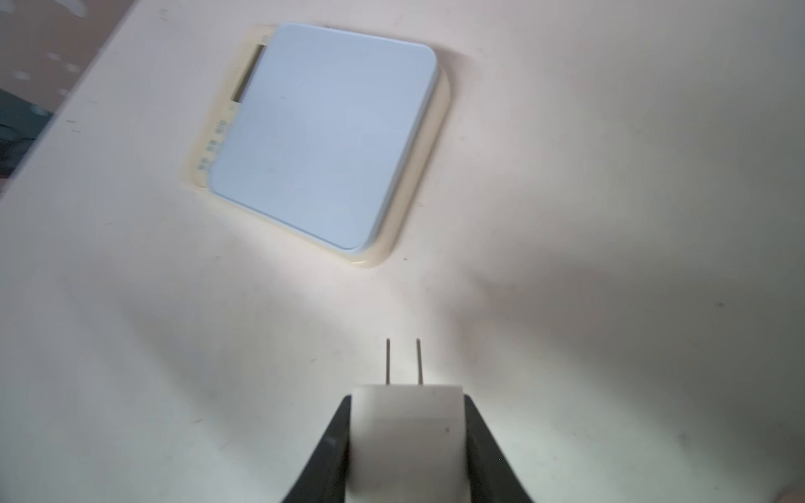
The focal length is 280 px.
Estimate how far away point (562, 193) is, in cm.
17.1
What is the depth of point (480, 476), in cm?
6.3
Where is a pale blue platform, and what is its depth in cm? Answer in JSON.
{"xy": [333, 103], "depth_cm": 18.2}
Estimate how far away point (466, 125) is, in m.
0.19
